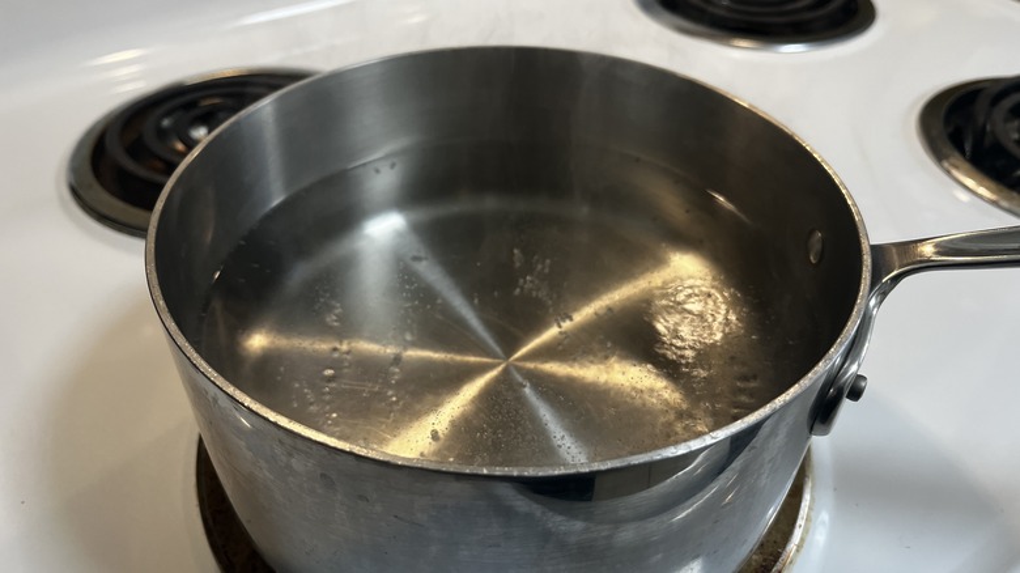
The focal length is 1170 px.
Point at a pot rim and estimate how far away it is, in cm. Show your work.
Pixel: (506, 470)
Endpoints: (151, 292), (857, 323)
Apparent size = √((857 − 151)² + (323 − 292)²) = 707 px
Real size ≈ 16.9 cm
Depth = focal length × real size ÷ apparent size = 1170 × 16.9 ÷ 707 = 28.0 cm
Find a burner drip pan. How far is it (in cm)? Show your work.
Pixel: (157, 140)
Endpoints: (79, 200), (296, 69)
Apparent size = √((296 − 79)² + (200 − 69)²) = 253 px
Real size ≈ 9.8 cm
Depth = focal length × real size ÷ apparent size = 1170 × 9.8 ÷ 253 = 45.3 cm
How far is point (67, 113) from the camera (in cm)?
47.0
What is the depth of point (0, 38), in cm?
47.2
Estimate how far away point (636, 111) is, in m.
0.44
